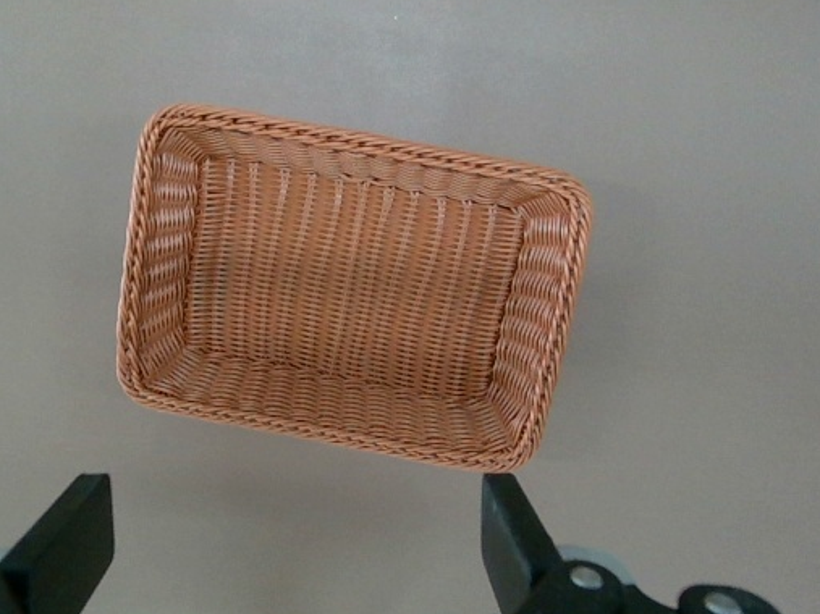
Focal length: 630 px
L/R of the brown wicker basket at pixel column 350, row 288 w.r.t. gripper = Right.
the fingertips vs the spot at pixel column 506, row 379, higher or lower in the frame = Lower.
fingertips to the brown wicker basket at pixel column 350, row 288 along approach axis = 0.37 metres.
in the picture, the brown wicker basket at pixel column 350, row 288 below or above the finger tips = Above.
